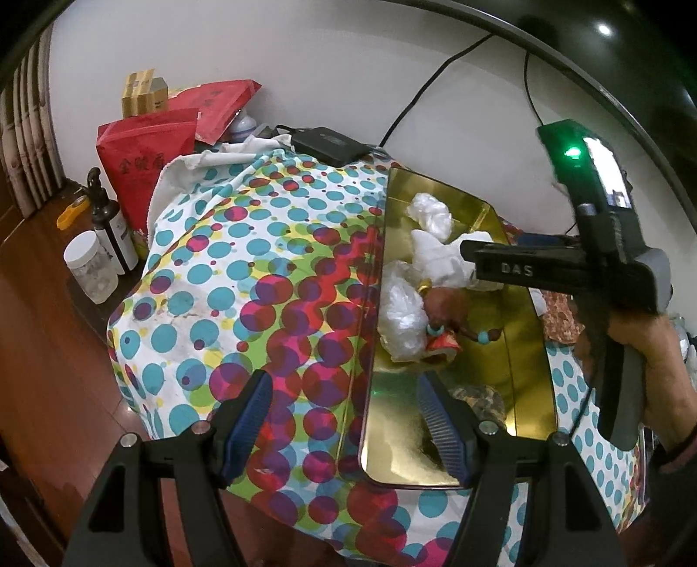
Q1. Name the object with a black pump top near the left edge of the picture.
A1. A pump bottle

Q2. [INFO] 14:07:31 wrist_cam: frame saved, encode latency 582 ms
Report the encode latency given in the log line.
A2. The encode latency is 582 ms.

Q3. Compute the depth of the brown beaded trinket at (444,323) in camera coordinates. Give it in inches. Round it.
A3. The depth is 8in.

Q4. i need the depth for pixel (142,396)
Give it in inches. Round it.
A4. It's about 6in away.

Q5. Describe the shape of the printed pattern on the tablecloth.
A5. The tablecloth is printed with round dots.

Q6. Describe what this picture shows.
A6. A hand holds a black device over a gold tray of crumpled white plastic and small items on a dotted tablecloth, with two dark gripper jaws in the foreground.

Q7. Would pixel (344,228) be farther from the viewpoint than the gold tin tray at (529,383)? Answer yes or no.
A7. Yes

Q8. Let me know whether pixel (187,203) is farther from the camera than 18in. Answer yes or no.
A8. No

